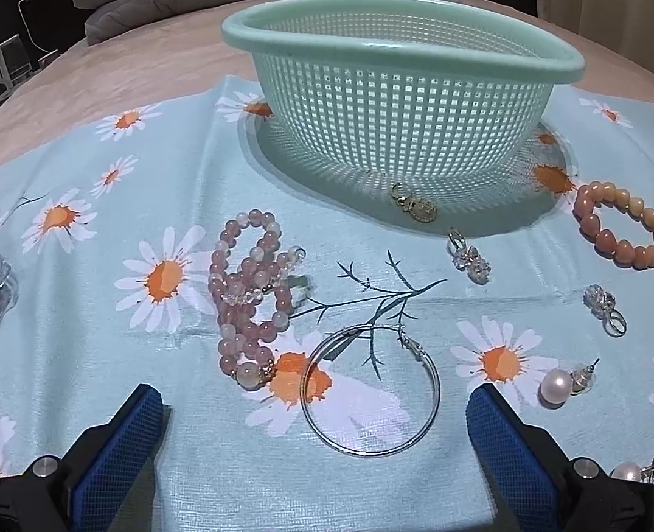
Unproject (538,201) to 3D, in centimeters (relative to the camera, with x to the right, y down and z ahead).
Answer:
(11.4, -3.6, 17.7)

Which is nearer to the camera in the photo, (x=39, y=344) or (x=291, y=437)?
(x=291, y=437)

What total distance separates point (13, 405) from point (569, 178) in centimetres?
30.7

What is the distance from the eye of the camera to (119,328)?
0.435 feet

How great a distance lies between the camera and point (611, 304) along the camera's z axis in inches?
5.10

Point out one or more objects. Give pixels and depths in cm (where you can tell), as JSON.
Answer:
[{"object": "green mesh basket", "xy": [405, 111]}, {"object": "gold charm", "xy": [420, 207], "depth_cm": 17.4}, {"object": "plain silver hoop", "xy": [435, 395]}, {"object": "orange bead bracelet", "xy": [608, 246]}, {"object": "pink bead bracelet", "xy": [249, 288]}]

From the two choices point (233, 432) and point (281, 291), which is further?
point (281, 291)

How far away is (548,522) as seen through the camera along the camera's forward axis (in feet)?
0.17

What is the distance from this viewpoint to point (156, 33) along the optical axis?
68.2 centimetres

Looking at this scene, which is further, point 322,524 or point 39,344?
point 39,344

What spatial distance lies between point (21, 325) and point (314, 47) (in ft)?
0.58

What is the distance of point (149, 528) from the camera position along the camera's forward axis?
0.08m

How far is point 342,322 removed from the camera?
131mm

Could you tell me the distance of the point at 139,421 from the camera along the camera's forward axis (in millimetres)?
89

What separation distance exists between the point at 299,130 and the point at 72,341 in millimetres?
146

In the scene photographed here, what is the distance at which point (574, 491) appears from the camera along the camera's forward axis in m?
0.06

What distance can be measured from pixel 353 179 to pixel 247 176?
0.06m

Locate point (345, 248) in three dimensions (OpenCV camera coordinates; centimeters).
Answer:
(0.8, -0.7, 15.5)
